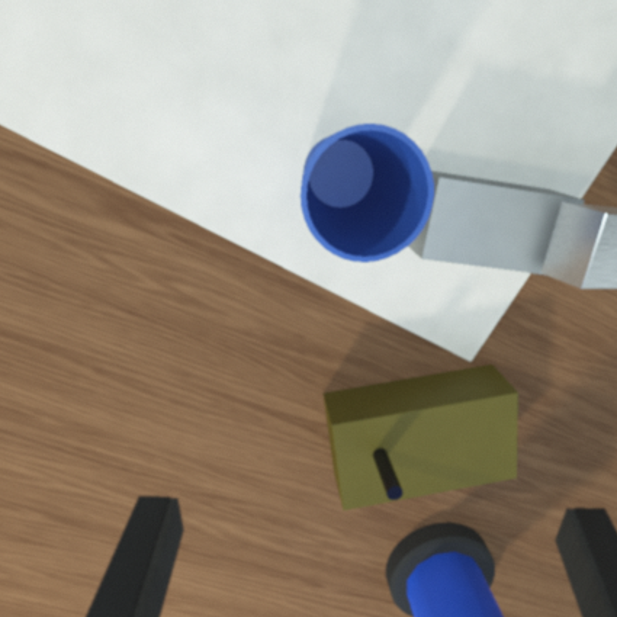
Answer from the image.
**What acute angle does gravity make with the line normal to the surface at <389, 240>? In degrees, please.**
83 degrees

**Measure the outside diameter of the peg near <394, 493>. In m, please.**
0.010m

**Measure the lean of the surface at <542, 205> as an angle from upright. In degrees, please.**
90 degrees

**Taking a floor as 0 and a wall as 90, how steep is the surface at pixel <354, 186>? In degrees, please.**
0 degrees

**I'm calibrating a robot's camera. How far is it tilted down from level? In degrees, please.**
70 degrees

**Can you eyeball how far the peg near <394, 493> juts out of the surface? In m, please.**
0.043m

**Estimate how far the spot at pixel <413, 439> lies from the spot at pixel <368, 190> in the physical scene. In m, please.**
0.164m

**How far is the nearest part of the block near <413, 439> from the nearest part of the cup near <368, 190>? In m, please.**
0.121m

